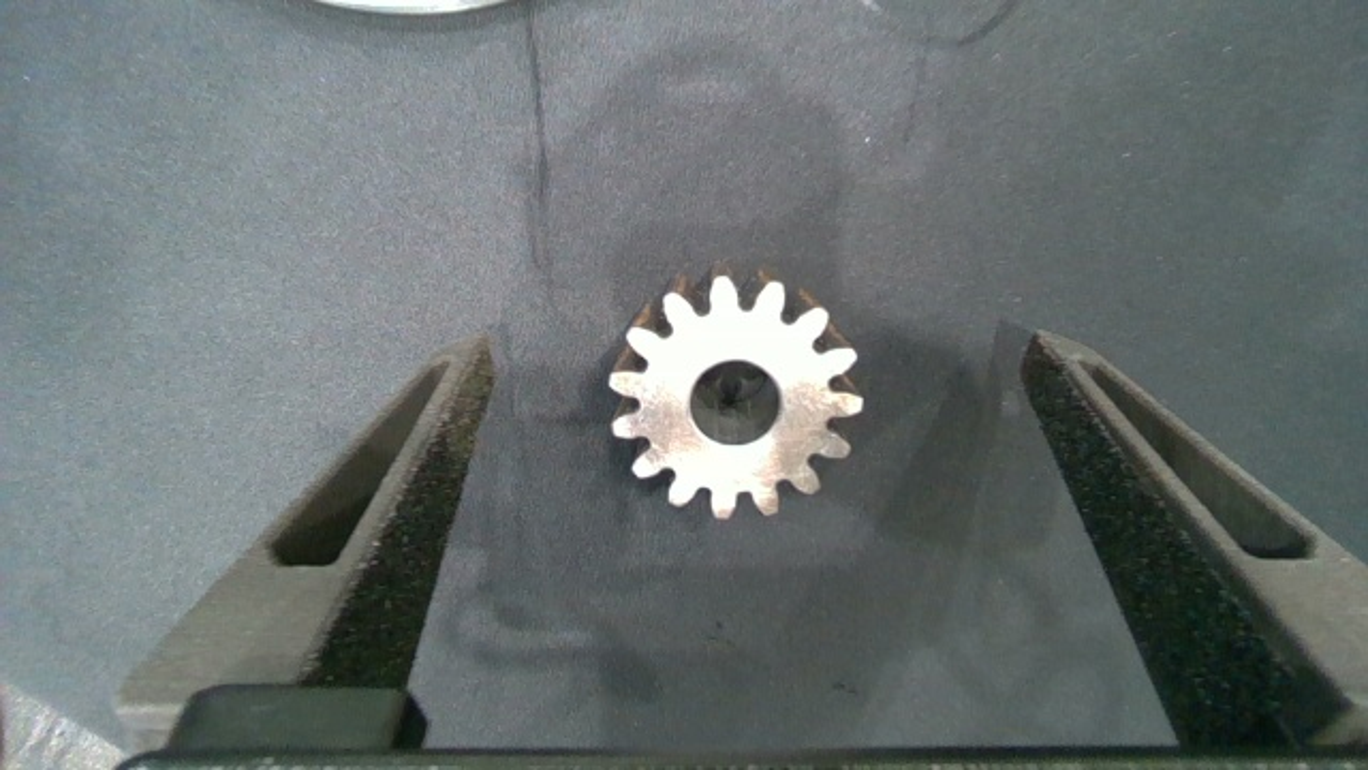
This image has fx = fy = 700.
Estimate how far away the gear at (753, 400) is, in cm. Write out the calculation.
Actual size ≈ 3.6 cm
Edge pixels: (619, 362), (828, 422)
Size in the image = √((828 − 619)² + (422 − 362)²) = 217 px
Depth = focal length × actual size / size in the image = 700 × 3.6 / 217 = 11.6 cm
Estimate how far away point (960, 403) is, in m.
0.138
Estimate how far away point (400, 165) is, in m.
0.128
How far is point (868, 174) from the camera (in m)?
0.126
